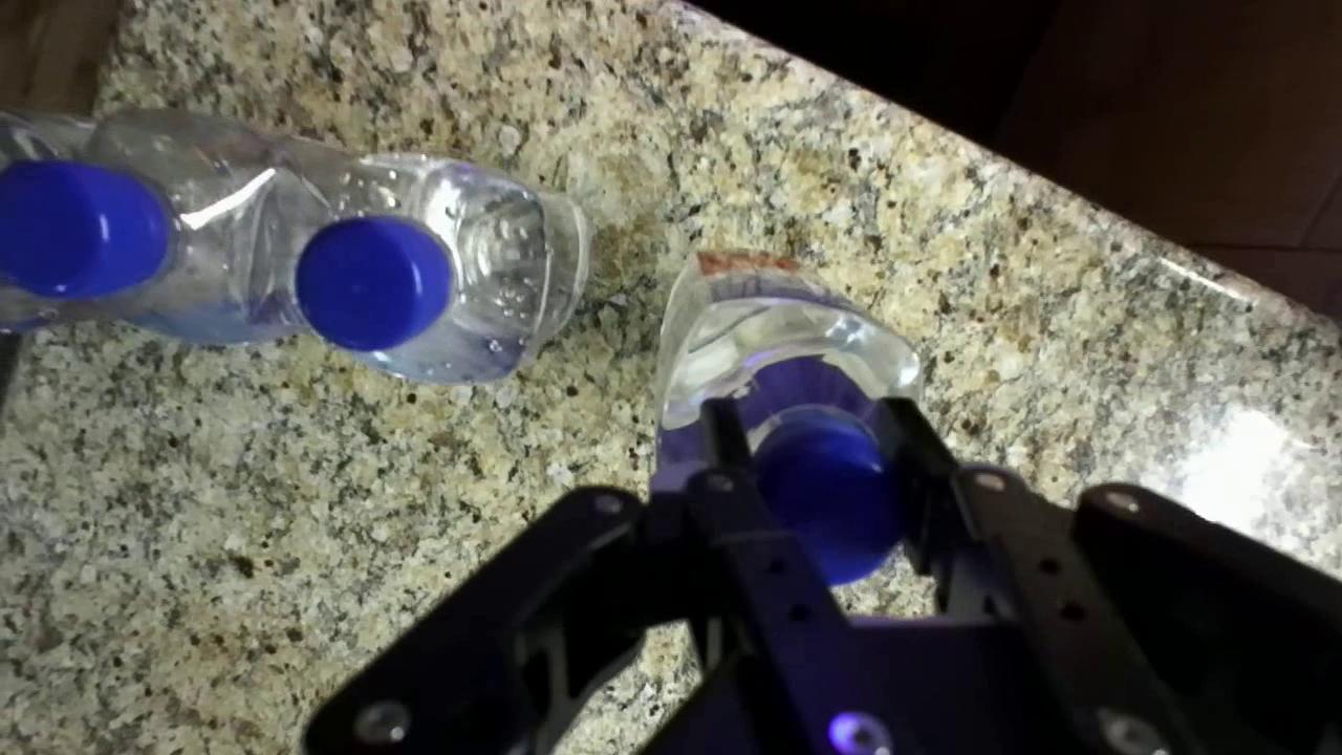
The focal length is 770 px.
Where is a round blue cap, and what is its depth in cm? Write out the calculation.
Location: (822, 483)
Edge pixels: (780, 425), (887, 555)
Apparent size = √((887 - 780)² + (555 - 425)²) = 168 px
True size ≈ 3.4 cm
Distance from the camera = focal length × true size / apparent size = 770 × 3.4 / 168 = 15.6 cm
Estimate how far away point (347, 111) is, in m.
0.334
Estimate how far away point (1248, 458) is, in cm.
36.2
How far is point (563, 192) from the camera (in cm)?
34.0
